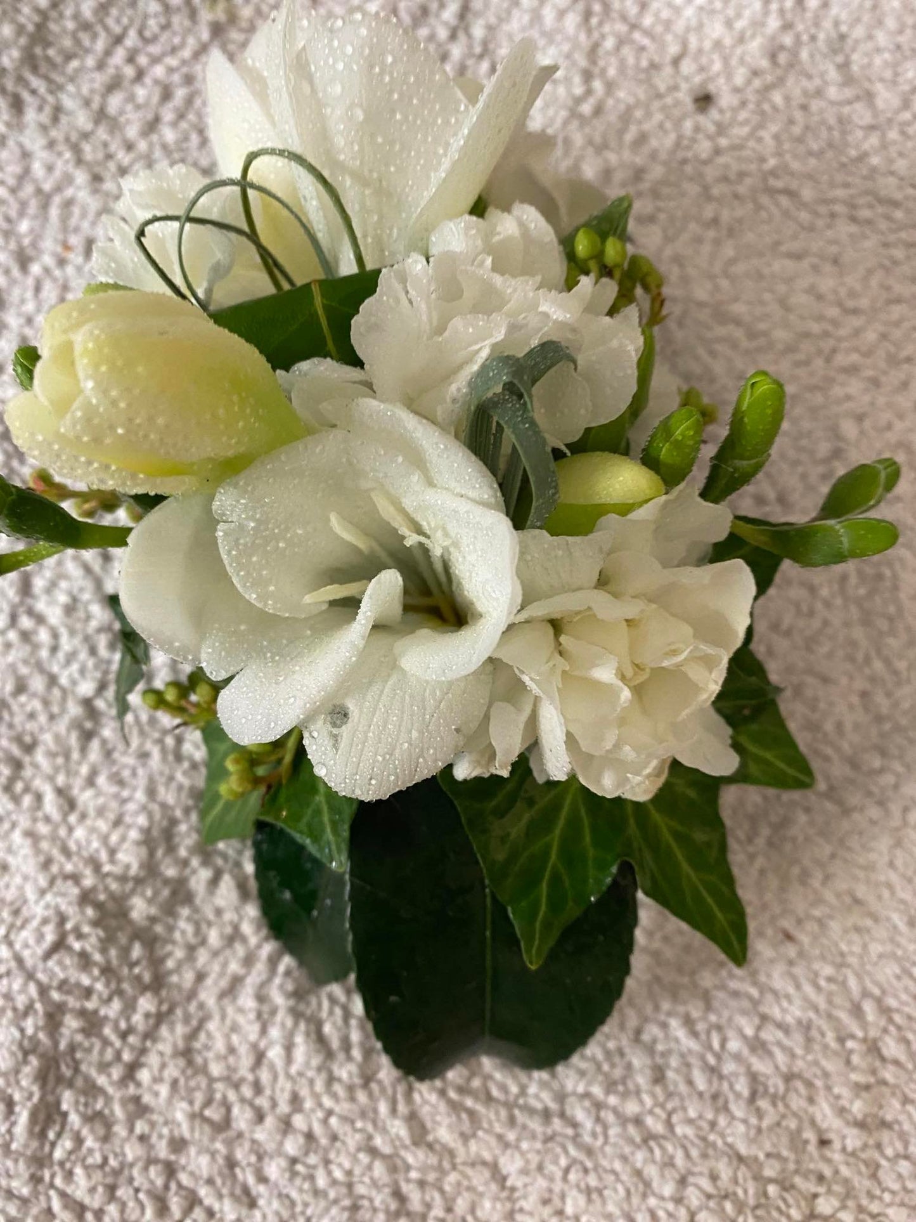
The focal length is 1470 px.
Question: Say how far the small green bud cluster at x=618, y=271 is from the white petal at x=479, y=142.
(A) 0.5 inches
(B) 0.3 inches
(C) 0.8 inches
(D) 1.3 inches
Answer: (D)

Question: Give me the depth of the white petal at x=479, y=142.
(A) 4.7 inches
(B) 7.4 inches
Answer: (B)

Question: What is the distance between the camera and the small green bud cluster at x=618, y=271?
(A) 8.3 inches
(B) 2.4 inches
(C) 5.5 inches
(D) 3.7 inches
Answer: (A)

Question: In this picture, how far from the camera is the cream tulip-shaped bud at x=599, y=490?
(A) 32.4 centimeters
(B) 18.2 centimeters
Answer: (B)

